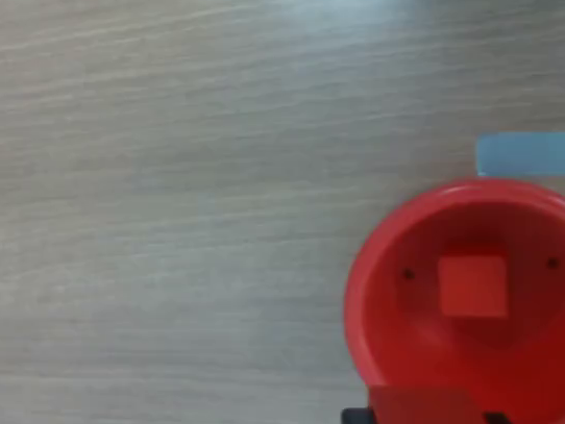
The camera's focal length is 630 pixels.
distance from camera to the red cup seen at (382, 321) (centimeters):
25.2
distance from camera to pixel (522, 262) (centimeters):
26.7
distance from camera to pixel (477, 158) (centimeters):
27.1
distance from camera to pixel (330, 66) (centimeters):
27.9
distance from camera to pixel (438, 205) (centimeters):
20.6
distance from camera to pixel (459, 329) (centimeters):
28.1
